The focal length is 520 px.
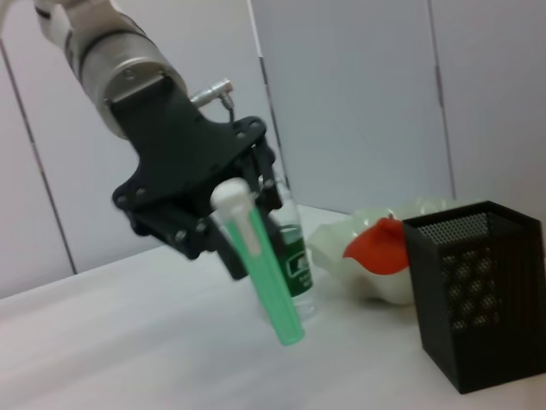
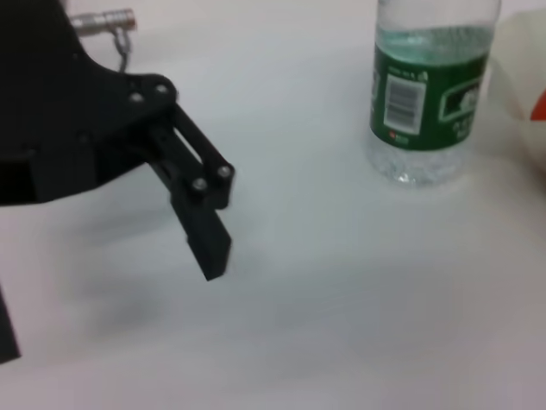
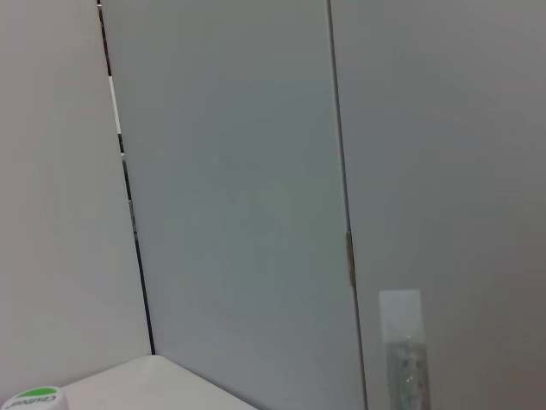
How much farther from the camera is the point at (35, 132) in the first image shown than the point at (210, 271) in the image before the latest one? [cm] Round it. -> 66
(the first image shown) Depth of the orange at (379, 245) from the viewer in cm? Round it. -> 51
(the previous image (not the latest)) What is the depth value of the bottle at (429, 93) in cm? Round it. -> 27
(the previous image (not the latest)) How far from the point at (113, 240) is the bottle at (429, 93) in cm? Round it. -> 19
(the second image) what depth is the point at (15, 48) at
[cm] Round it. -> 16
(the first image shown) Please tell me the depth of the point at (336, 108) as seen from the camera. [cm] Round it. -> 80
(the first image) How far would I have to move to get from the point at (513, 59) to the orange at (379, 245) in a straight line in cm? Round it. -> 23
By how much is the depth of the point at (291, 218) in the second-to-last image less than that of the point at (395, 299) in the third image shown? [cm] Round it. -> 11
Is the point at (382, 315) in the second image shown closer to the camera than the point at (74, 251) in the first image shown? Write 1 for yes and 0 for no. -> 1
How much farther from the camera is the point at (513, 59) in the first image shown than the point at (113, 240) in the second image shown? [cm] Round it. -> 22
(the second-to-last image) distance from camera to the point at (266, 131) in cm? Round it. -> 37
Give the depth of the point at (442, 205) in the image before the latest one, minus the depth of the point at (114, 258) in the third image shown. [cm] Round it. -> -43
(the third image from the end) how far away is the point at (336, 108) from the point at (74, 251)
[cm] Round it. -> 48
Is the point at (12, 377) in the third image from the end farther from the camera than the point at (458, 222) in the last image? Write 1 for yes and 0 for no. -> 1
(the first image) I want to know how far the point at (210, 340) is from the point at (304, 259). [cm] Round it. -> 12
